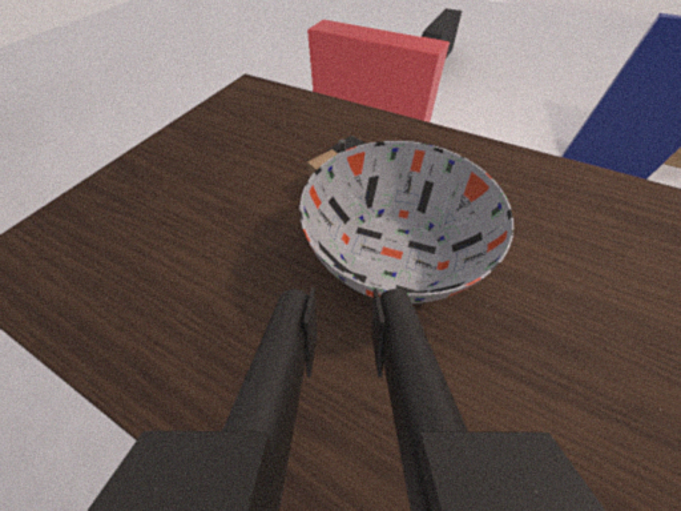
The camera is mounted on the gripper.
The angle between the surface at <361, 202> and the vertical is 35°.
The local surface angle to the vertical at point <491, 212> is 19°.
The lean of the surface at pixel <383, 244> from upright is 90°.
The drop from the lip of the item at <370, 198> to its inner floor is 75 mm.
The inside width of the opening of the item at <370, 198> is 183 mm.
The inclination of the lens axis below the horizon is 55°.
